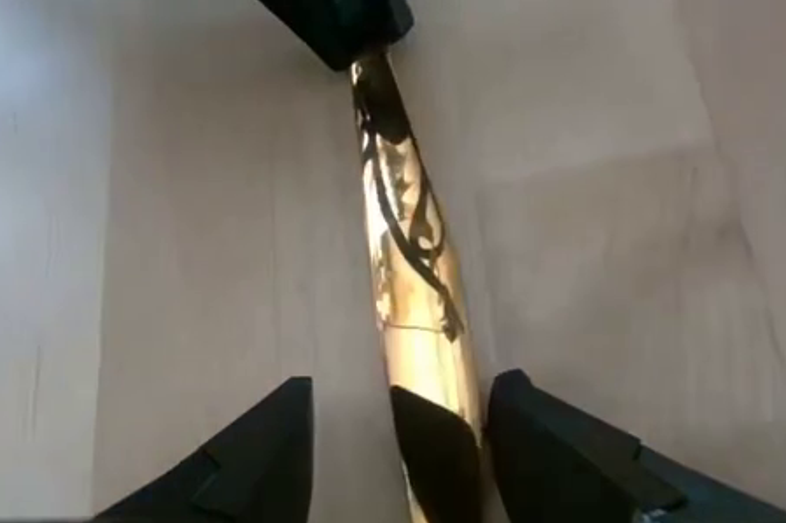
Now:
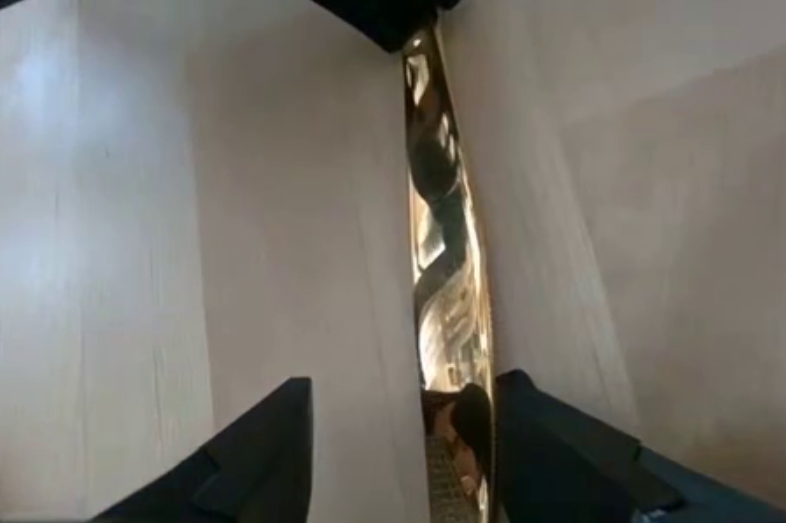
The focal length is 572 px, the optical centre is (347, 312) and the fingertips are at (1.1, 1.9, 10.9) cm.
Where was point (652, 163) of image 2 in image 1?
[554, 230]
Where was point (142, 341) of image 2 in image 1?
[25, 328]
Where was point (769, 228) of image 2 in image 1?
[639, 303]
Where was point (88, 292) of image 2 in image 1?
out of view
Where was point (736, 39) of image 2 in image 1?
[633, 134]
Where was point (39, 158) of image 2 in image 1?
out of view
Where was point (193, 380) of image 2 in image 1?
[78, 373]
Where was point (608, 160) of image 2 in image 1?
[518, 218]
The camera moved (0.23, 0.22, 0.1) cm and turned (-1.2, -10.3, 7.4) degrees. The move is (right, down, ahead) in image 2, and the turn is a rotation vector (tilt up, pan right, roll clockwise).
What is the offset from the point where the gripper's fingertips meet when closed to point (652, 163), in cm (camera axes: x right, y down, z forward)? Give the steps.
Same point in image 1: (554, 230)
Lens distortion: small, but the point shifts too little to triangulate reliably
Estimated depth ≈ 10.1 cm
Right of the camera = (x − centre x) × depth ÷ focal length = (652 − 347) × 10.1 ÷ 572 = 5.4 cm
Down from the camera = (y − centre y) × depth ÷ focal length = (163 − 312) × 10.1 ÷ 572 = -2.6 cm
Offset = (right, down, depth) − fingertips = (5.4, -2.6, 10.1) − (1.1, 1.9, 10.9) = (4.3, -4.5, -0.8) cm
Would closing now pinch that exact spot? no
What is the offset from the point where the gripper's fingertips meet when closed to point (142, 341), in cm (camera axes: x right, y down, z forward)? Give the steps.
Same point in image 1: (25, 328)
Lens distortion: small, but the point shifts too little to triangulate reliably
Estimated depth ≈ 15.2 cm
Right of the camera = (x − centre x) × depth ÷ focal length = (142 − 347) × 15.2 ÷ 572 = -5.4 cm
Down from the camera = (y − centre y) × depth ÷ focal length = (341 − 312) × 15.2 ÷ 572 = 0.8 cm
Offset = (right, down, depth) − fingertips = (-5.4, 0.8, 15.2) − (1.1, 1.9, 10.9) = (-6.5, -1.1, 4.3) cm
Would closing now pinch that exact spot? no
